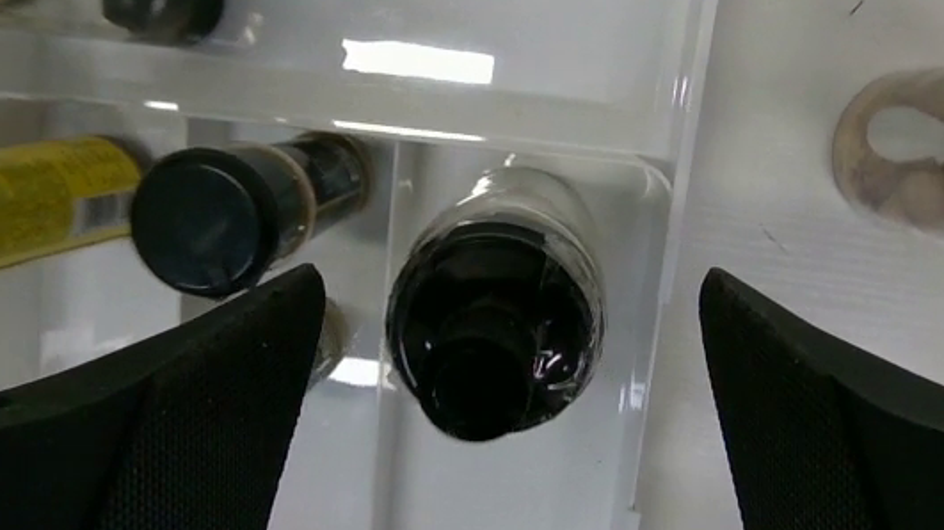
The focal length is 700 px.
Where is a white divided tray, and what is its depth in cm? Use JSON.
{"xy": [475, 36], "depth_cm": 28.0}
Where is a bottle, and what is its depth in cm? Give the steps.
Position in the image: (45, 198)
Endpoints: (32, 145), (59, 252)
Size in pixels = sqrt((59 - 32)^2 + (252 - 145)^2) = 110 px
True size ≈ 3.8 cm
Distance from the camera = focal length * true size / size in pixels = 700 * 3.8 / 110 = 24.2 cm
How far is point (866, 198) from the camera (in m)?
0.268
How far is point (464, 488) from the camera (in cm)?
30.6
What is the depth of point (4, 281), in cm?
27.9
